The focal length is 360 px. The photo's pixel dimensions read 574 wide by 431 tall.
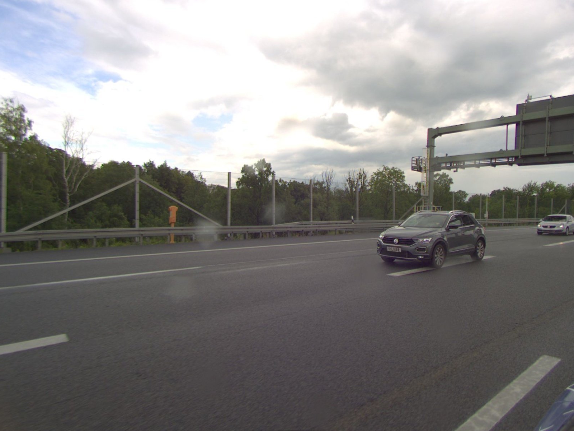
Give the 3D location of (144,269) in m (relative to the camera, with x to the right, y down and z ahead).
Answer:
(-3.59, 1.31, 9.06)

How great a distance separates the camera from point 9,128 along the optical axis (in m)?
41.6

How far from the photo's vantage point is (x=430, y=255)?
955cm

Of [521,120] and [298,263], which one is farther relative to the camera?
[521,120]

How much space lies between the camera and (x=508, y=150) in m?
32.3

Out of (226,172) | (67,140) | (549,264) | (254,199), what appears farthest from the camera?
(254,199)

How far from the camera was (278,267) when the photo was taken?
369 inches

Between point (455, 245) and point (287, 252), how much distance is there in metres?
5.49

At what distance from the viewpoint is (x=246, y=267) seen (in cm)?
939

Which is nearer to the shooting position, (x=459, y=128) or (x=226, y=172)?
(x=226, y=172)

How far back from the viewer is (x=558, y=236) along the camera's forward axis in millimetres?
21821

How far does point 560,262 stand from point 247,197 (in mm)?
51753

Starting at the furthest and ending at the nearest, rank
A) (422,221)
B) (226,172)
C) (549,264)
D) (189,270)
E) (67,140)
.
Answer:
(67,140) > (226,172) > (422,221) > (549,264) > (189,270)

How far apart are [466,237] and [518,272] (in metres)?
2.06

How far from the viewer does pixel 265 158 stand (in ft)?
206

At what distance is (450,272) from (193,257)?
747cm

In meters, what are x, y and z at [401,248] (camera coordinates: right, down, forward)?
(3.23, 0.88, 10.01)

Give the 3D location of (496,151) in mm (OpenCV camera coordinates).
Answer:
(19671, -5798, 33088)

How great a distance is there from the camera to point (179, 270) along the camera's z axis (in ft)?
28.8

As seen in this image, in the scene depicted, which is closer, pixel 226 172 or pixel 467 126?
pixel 226 172

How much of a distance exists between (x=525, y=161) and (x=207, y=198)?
47.9 metres

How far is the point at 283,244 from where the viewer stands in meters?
15.8

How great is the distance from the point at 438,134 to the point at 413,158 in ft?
11.7
